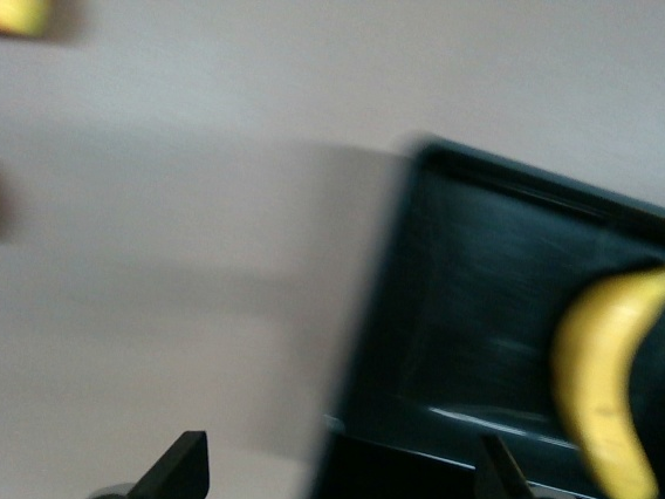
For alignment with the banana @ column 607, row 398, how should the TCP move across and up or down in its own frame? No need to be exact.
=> Right: 0.17 m; down: 0.03 m
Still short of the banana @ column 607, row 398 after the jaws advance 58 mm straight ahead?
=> Yes
